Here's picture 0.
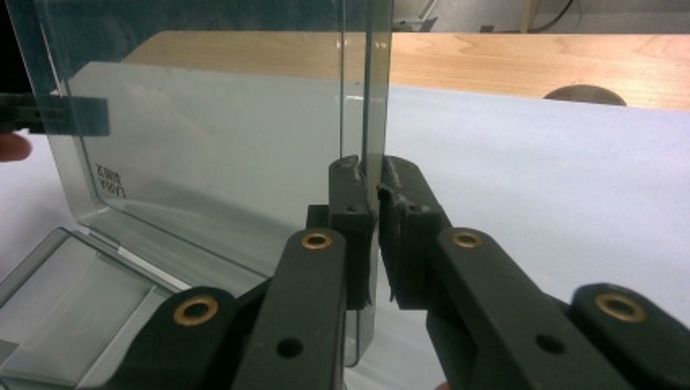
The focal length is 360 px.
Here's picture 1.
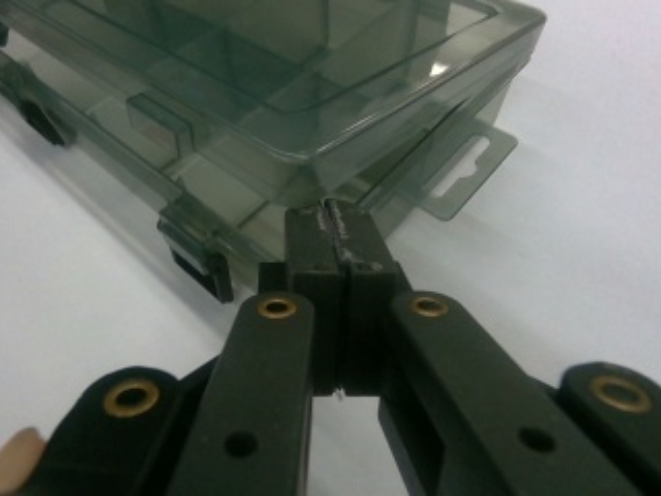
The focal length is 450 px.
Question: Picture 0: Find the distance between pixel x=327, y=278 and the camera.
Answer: 2.5 in.

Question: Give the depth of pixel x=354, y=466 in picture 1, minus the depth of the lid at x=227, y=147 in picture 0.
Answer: -1.4 in.

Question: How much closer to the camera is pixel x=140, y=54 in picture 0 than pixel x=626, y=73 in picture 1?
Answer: 2.0 in.

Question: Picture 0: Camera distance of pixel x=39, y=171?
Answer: 12.9 in.

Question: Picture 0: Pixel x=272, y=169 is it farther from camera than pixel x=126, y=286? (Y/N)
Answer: N.

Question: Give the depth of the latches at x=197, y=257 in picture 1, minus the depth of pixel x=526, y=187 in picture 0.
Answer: -2.2 in.

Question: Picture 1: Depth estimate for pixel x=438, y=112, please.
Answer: 5.6 in.

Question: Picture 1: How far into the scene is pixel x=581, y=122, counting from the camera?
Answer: 7.9 in.

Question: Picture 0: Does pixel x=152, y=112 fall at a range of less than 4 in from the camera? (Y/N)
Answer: N.

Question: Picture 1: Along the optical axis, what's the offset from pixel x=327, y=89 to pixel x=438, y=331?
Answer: -3.3 in.

